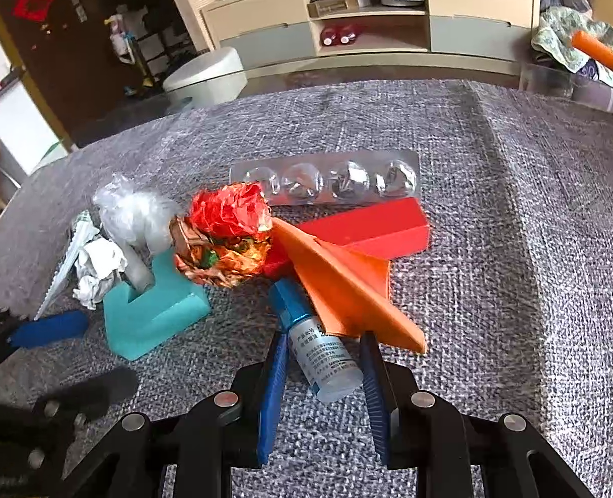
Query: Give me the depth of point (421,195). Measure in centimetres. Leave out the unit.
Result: 16.6
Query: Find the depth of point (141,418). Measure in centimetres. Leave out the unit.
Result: 6.3
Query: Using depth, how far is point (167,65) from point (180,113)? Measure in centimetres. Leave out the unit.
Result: 189.0
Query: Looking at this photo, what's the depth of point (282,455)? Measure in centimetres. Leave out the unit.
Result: 10.2
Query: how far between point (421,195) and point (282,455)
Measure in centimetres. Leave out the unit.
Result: 14.9
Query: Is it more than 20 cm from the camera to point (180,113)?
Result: yes
